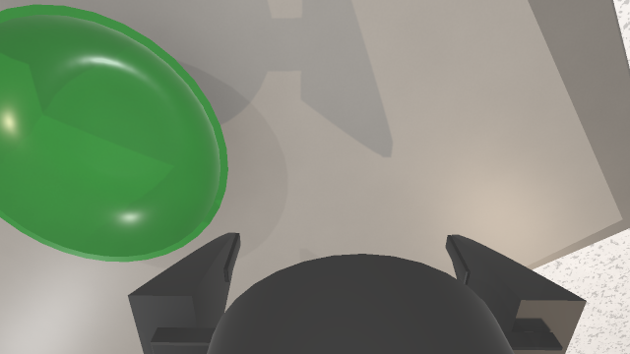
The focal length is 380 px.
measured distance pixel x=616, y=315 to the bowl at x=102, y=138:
153.3 cm.
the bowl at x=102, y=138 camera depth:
16.7 cm.
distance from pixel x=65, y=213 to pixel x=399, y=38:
16.4 cm.
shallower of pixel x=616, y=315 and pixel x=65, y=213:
Pixel x=65, y=213.
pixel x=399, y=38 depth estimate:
15.2 cm.
